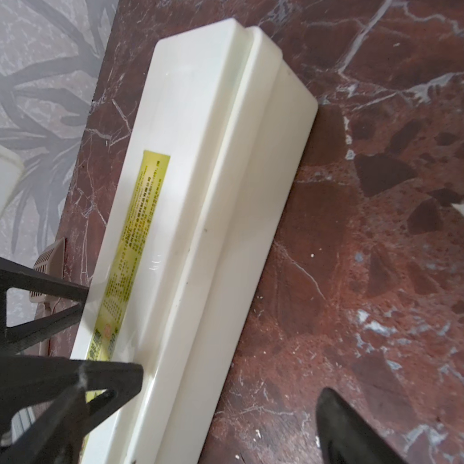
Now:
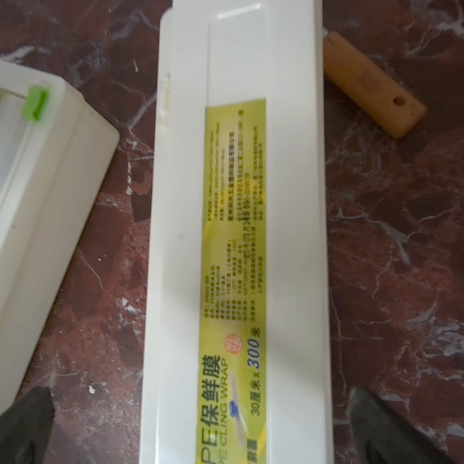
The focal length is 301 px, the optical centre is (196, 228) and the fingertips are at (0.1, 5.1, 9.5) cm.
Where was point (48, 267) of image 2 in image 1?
[248, 267]
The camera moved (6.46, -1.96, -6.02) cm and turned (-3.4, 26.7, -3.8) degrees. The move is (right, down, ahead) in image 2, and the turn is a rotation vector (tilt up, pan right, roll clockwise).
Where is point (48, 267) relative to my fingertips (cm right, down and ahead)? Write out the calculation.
In image 1: (248, 267)
Lens distortion: small
Without the rotation = (248, 267) rotated by (3.4, -26.7, 3.8) degrees = (103, 248)
Shift in x = 103 - 48 = 55 px
Pixels from centre = 103 - 196 = -93 px
Depth = (focal length * move right - pixels from centre * move ahead) / shift = (301 * 6.46 - (-93) * (-6.02)) / 55 = (1944.46 - 559.86) / 55 = 1384.6 / 55 = 25.2 cm
Right of the camera: about -12.4 cm
Down from the camera: about 3.1 cm
Offset = (right, down, depth) - fingertips = (-12.4, 3.1, 25.2) - (0.1, 5.1, 9.5) = (-12.5, -2.0, 15.7) cm
Between the fingers? no
